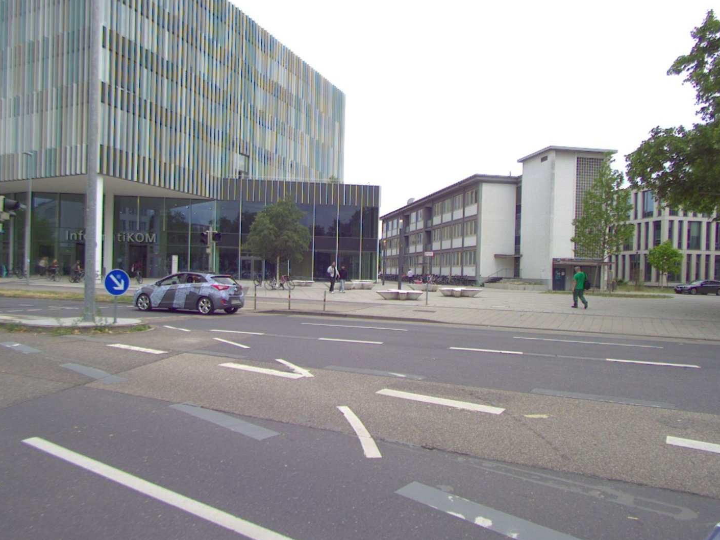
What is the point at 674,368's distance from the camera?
8507 millimetres

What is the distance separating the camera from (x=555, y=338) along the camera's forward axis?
41.9ft

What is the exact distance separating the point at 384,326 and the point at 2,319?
10.0 meters

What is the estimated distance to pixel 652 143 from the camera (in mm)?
21563

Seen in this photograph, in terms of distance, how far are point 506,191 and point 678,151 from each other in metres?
33.1

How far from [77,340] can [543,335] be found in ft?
36.3

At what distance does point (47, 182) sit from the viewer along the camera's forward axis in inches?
1643

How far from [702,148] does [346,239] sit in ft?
115

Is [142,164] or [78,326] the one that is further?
[142,164]

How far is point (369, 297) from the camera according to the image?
26.1 metres

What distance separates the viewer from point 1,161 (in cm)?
4116

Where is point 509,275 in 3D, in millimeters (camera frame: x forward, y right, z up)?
(54701, 15641, -550)

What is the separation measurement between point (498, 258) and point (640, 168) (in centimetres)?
3263

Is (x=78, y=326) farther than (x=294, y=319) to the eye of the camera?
No

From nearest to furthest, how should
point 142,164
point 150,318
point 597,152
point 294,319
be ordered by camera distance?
point 150,318
point 294,319
point 142,164
point 597,152

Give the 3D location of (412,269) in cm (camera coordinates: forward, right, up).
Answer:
(7705, 772, -1)

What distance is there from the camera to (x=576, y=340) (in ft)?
41.6

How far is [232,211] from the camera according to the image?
50548mm

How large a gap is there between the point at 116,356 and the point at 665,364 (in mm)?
9199

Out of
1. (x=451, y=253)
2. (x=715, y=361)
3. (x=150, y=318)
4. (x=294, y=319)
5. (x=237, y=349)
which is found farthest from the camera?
(x=451, y=253)

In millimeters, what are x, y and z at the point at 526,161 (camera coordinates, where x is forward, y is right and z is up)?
(52916, 16796, 10634)

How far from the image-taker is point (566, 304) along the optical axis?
2318 cm

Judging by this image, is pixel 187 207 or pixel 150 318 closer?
pixel 150 318
